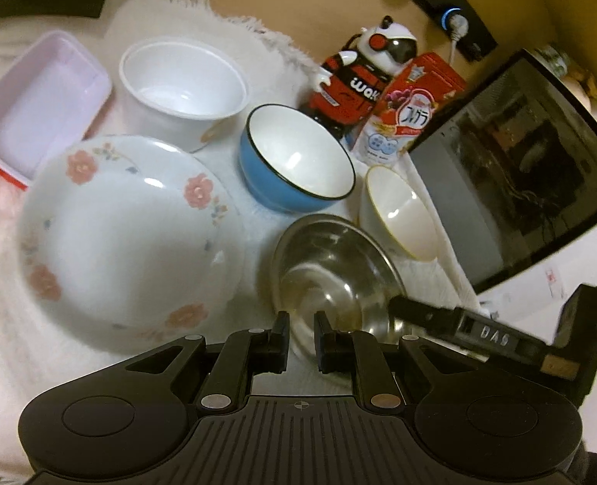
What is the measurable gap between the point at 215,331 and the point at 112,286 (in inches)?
3.59

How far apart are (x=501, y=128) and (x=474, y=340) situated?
1.603ft

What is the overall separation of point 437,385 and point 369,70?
434 mm

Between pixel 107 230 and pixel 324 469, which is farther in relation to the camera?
pixel 107 230

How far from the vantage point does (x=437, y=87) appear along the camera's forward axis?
0.426m

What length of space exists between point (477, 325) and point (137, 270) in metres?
0.248

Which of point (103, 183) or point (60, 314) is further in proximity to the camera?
point (103, 183)

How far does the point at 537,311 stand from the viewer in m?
0.476

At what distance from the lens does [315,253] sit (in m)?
0.309

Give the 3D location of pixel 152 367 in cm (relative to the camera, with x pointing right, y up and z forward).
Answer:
(-4.4, -3.7, 7.4)

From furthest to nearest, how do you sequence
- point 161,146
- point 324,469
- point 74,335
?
1. point 161,146
2. point 74,335
3. point 324,469

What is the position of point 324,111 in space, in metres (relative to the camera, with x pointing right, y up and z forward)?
(0.042, 0.215, 0.446)

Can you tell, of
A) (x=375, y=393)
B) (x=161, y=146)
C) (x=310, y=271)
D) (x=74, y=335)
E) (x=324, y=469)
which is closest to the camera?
(x=324, y=469)

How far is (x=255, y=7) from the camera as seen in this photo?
349mm

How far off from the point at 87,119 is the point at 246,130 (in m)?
0.169

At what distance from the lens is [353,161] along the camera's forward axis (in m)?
0.503

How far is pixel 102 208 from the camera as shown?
0.682ft

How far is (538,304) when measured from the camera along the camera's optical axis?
474 mm

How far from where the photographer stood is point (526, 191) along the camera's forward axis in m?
0.393

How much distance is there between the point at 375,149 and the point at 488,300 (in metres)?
0.444

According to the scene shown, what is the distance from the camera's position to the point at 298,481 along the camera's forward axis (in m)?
0.038

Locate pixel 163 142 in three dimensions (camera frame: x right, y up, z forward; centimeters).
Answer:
(-12.6, 9.3, 24.1)

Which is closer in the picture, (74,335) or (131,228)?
(74,335)
